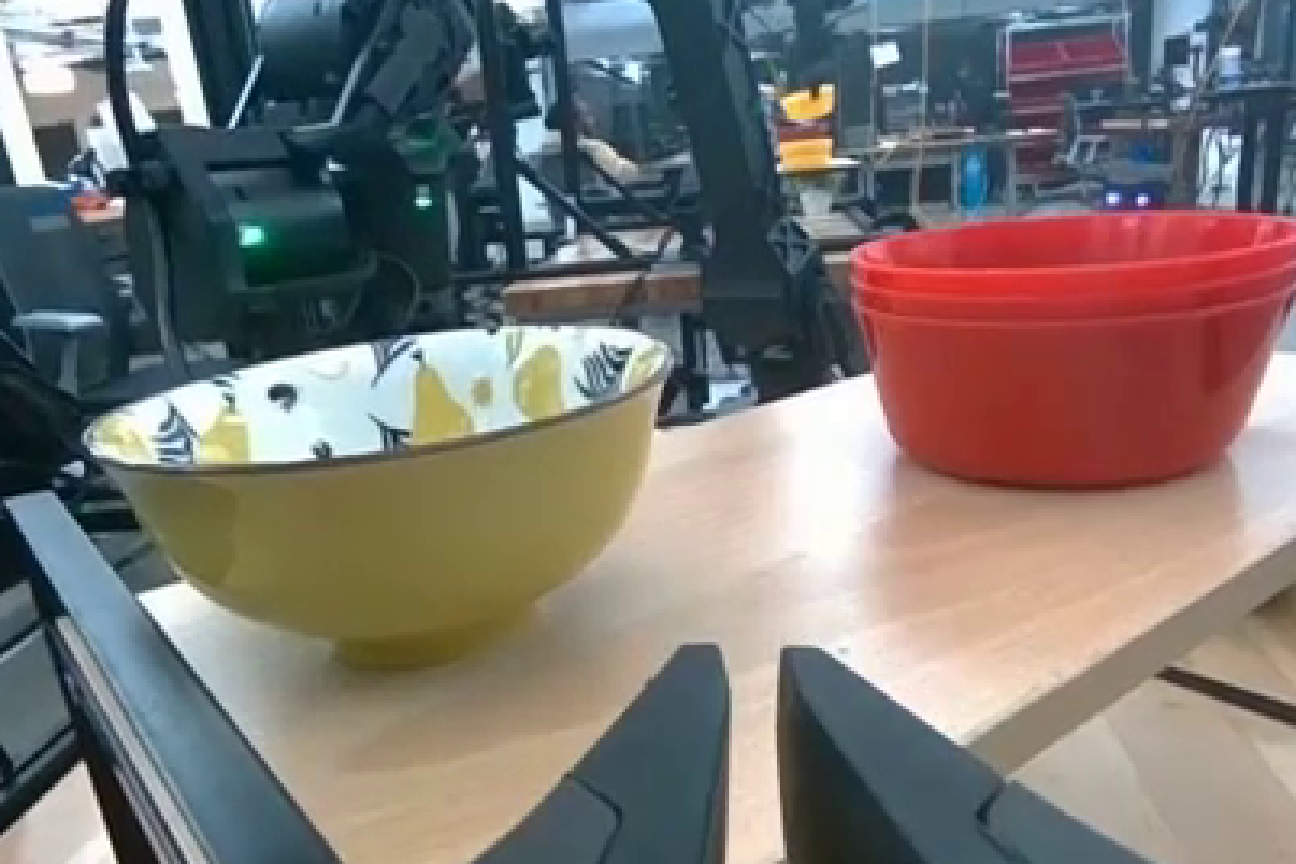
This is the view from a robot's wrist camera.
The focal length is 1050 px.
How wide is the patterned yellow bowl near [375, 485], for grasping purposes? Roughly 9.0 cm.
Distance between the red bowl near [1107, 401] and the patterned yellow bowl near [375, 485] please Roughly 18.3 cm.
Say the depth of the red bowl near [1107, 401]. Roughly 25.9 cm.
